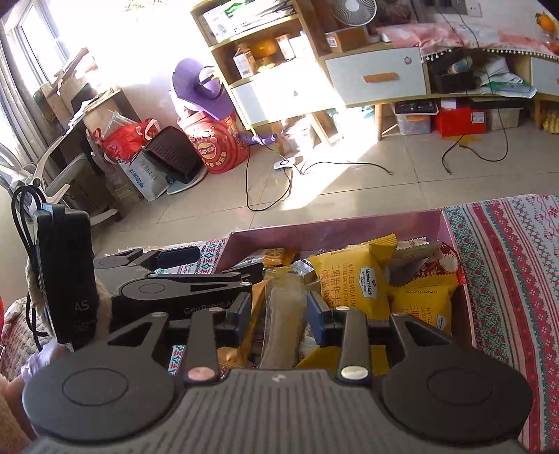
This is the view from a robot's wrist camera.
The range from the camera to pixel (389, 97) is 82.5 cm.
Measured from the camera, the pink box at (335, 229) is 28.3 cm away.
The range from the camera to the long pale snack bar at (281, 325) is 20.7 cm.
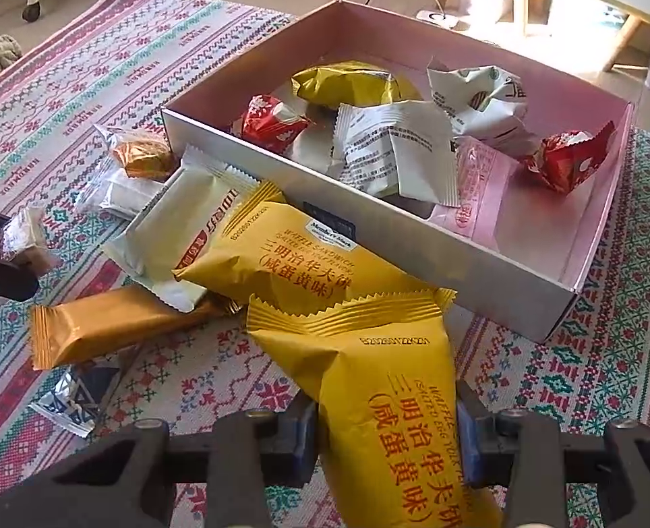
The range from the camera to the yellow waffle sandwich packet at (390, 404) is 10.9 cm.
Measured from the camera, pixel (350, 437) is 10.8 cm away.
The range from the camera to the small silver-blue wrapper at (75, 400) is 20.8 cm.
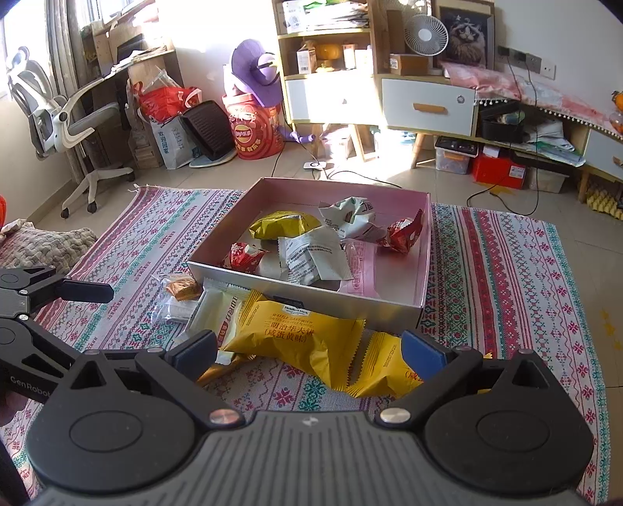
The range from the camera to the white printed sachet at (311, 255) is 28.7 cm.
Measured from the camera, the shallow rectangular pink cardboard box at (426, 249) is 29.2 cm away.
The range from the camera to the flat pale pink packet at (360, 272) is 28.7 cm.
